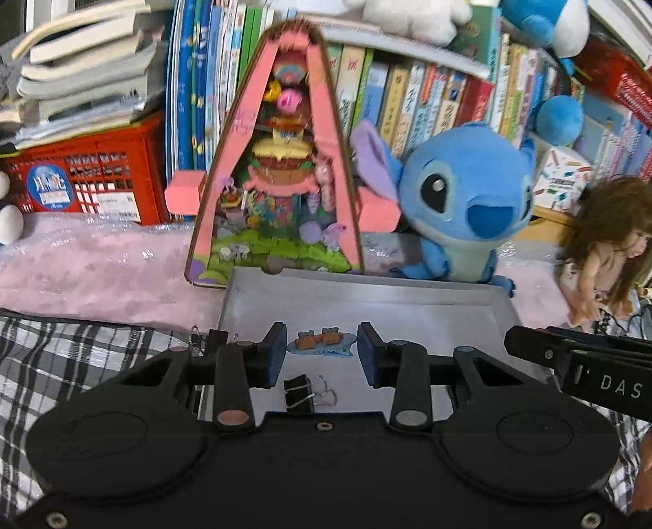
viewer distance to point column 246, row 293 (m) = 0.284
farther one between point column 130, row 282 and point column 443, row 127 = point column 443, row 127
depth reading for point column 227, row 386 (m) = 0.070
